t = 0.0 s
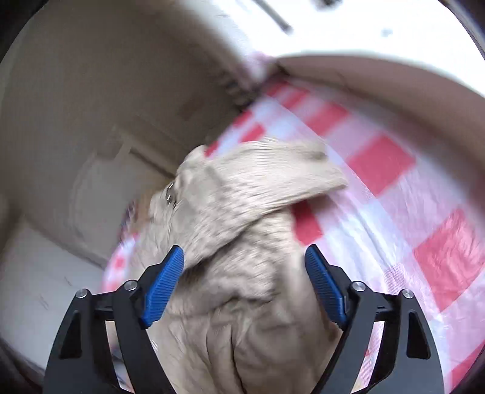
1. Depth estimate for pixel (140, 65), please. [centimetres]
72.5 cm
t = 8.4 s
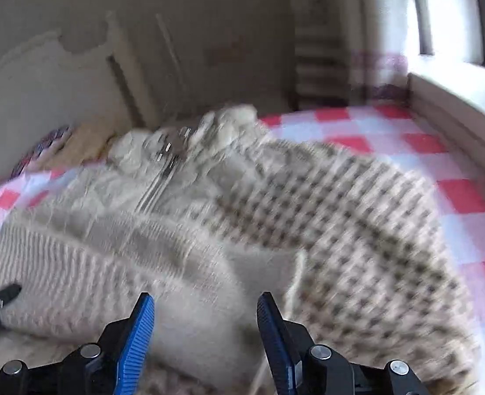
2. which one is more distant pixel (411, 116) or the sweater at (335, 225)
pixel (411, 116)
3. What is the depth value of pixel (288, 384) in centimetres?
5.9 cm
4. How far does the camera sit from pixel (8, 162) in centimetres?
118.5 cm
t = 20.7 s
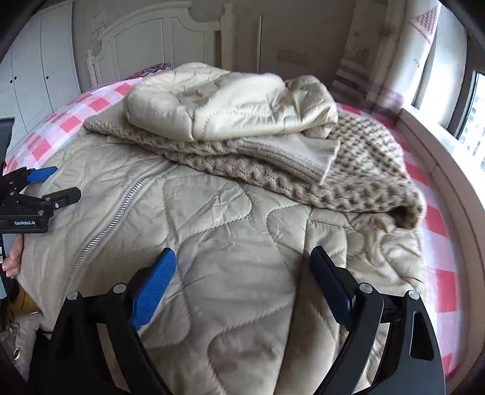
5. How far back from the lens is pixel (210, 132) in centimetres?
14.5 cm
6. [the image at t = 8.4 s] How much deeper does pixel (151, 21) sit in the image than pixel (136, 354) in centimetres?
78.3 cm
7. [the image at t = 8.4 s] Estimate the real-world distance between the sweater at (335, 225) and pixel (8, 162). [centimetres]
180.1 cm
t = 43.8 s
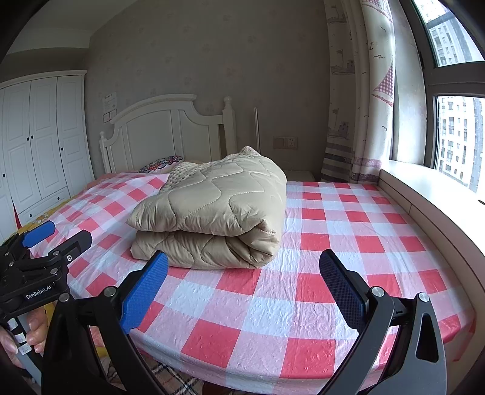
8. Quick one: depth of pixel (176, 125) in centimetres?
130.7 cm
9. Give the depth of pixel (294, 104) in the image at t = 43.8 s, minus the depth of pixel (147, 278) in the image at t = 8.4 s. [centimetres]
94.5 cm
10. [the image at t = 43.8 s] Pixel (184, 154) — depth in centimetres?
138.2 cm
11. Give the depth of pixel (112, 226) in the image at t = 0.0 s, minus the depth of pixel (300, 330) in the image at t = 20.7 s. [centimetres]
129.1 cm
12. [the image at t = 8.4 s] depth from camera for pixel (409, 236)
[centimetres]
14.6 cm
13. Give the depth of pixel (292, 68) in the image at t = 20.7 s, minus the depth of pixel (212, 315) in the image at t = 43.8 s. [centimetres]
67.7 cm
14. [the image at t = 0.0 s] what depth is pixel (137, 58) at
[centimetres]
68.9 cm
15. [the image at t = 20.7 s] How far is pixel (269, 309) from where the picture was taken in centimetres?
8.7 cm
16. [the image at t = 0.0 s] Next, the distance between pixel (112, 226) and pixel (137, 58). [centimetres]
136.9 cm
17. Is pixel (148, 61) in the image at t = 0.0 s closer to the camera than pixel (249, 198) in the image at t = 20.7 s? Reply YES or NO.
NO
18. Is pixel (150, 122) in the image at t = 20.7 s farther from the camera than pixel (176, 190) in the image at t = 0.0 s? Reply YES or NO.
NO
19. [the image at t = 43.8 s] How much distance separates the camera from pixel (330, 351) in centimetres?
12.9 cm
